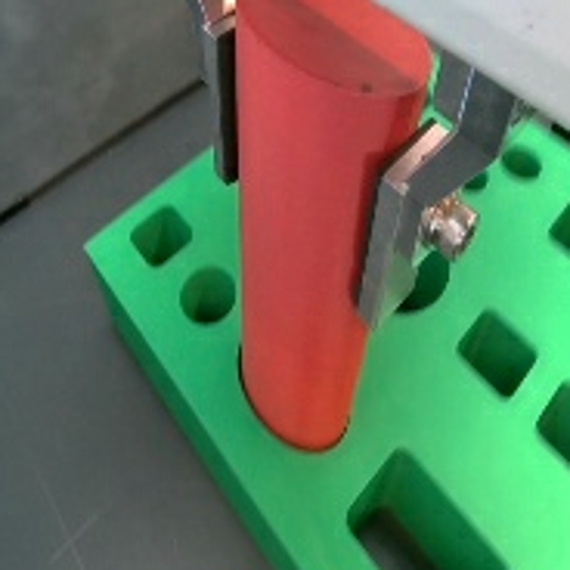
Point (391, 562) is at a depth of 8.4 inches.
Of point (546, 357) and point (463, 227), nearest the camera position is point (463, 227).
The z-distance from the camera to point (78, 131) is 13.5 inches.
The image puts point (357, 441) at a depth of 7.5 inches.
Going straight from point (78, 131) to point (463, 227) covers 12.2 inches.
Comparing point (388, 106) and point (388, 478), the smaller distance from the camera belongs to point (388, 106).
The distance of point (388, 106) from point (546, 357) is about 5.7 inches.
